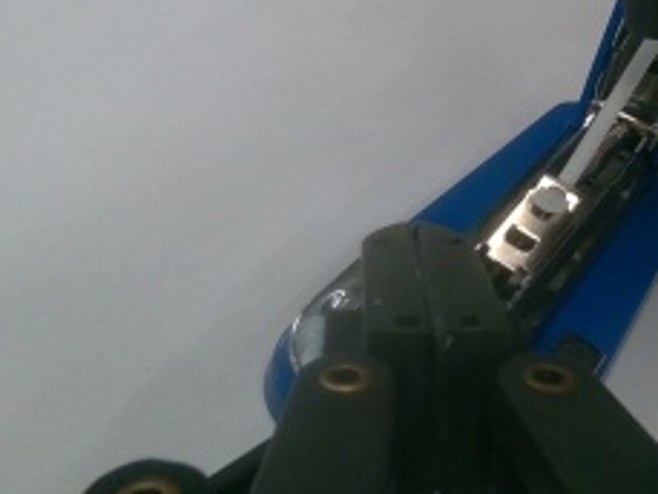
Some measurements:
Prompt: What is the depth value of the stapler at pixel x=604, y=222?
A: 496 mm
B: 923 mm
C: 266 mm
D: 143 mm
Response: D

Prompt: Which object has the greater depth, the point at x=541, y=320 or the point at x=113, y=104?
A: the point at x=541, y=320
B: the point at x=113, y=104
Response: B

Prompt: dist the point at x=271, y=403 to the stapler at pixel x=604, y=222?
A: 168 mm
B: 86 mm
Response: B

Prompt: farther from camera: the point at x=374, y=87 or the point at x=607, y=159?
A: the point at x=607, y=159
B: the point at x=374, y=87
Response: B

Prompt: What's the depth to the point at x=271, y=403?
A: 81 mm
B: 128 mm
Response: B

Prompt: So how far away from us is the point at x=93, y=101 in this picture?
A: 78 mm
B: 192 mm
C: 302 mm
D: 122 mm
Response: B

